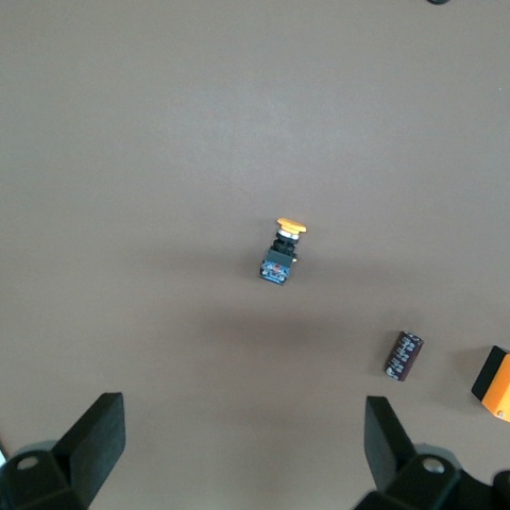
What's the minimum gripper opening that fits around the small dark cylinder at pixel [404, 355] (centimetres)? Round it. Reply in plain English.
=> The breadth of the small dark cylinder at pixel [404, 355] is about 3 cm.
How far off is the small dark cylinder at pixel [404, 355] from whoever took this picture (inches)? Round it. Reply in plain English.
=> The range from the camera to the small dark cylinder at pixel [404, 355] is 21 in.
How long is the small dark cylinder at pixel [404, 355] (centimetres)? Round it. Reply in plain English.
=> In the real world, the longest dimension of the small dark cylinder at pixel [404, 355] is about 6 cm.
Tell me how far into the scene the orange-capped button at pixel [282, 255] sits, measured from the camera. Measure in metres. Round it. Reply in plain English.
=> The orange-capped button at pixel [282, 255] lies at roughly 0.52 m from the camera.
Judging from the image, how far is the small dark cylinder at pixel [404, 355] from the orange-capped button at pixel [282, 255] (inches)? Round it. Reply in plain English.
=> The actual distance between the small dark cylinder at pixel [404, 355] and the orange-capped button at pixel [282, 255] is close to 8 in.
